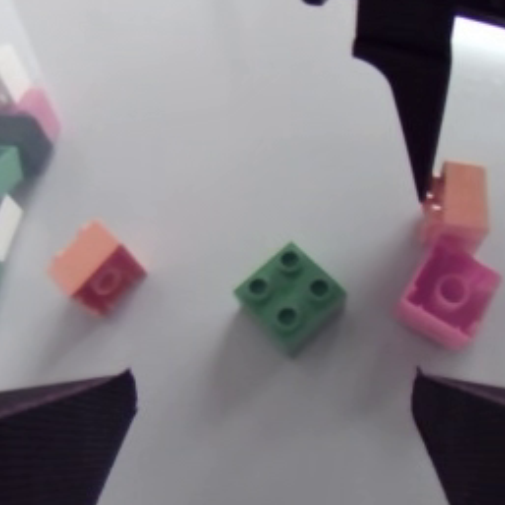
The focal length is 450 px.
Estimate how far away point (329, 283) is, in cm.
16.3
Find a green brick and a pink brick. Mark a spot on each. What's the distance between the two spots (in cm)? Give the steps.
Green brick: at (293, 295), depth: about 16.6 cm
Pink brick: at (445, 301), depth: about 15.8 cm
Offset in the image plane: about 5.7 cm
Depth offset = 16.6 - 15.8 = 0.8 cm
Total distance = sqrt(offset in the image plane^2 + depth offset^2) = sqrt(5.7^2 + 0.8^2) = 5.8 cm
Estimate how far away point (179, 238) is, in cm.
20.3
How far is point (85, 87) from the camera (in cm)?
25.9
